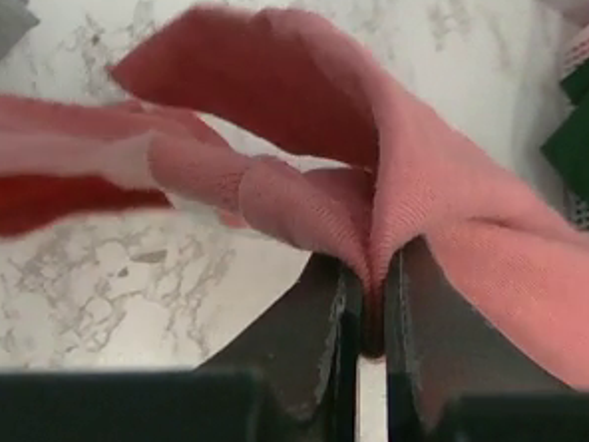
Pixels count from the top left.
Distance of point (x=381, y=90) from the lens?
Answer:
149 mm from the camera.
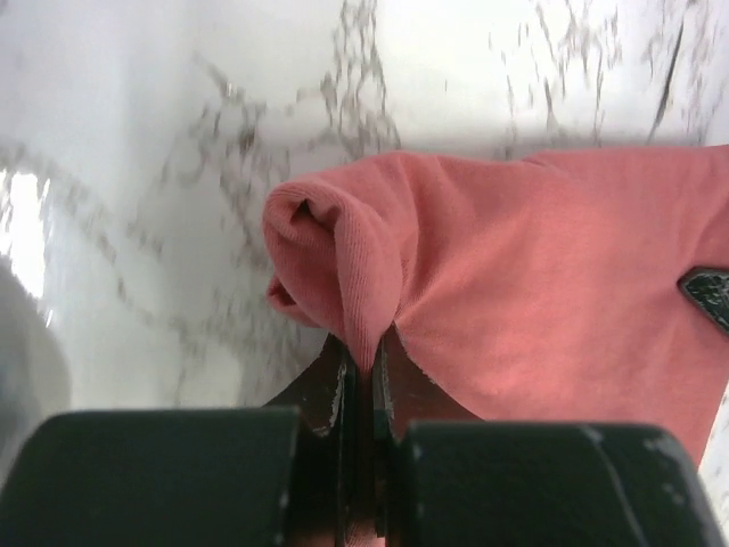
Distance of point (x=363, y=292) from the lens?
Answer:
118 mm from the camera.
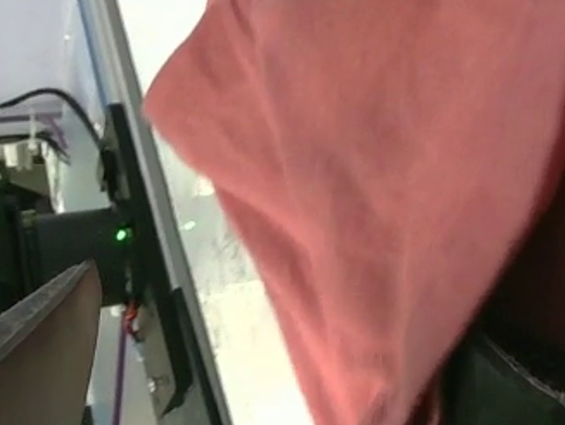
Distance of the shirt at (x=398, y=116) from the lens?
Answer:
132 mm from the camera.
